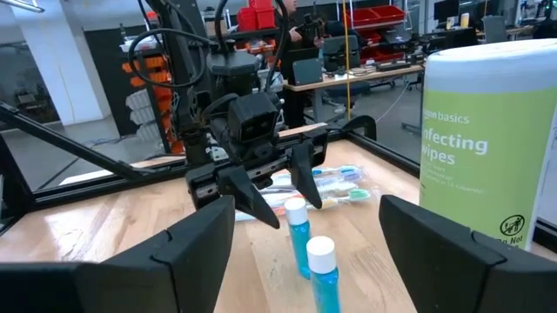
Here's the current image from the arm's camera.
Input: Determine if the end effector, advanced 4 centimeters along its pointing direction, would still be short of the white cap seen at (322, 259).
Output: yes
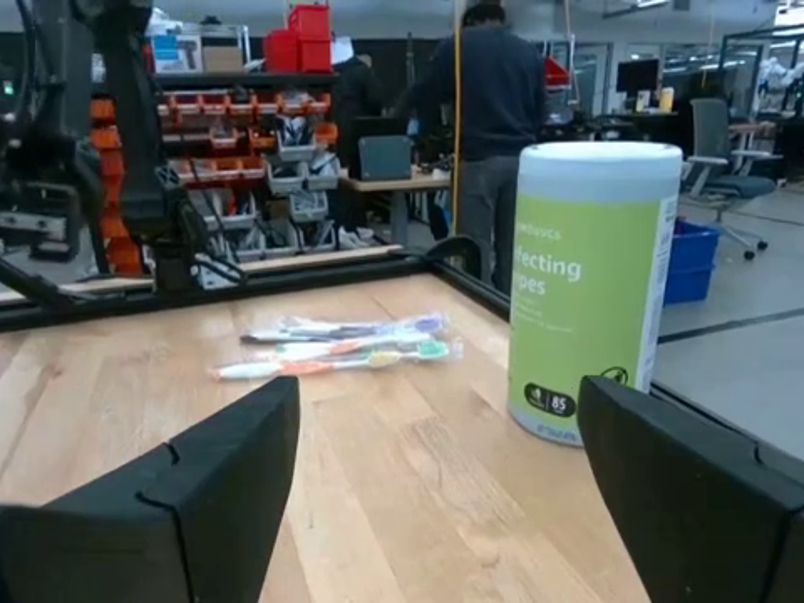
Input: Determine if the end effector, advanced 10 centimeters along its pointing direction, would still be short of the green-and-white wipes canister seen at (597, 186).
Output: yes
